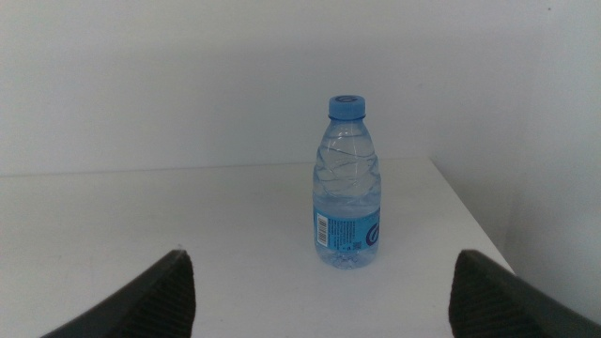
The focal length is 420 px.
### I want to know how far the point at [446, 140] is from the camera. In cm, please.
64.6 cm

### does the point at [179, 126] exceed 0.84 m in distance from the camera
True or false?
false

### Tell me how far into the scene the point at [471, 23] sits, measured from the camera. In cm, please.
57.0 cm

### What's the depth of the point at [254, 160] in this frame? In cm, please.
65.5 cm

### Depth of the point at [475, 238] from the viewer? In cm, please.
46.8 cm

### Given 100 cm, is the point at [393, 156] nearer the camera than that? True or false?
true

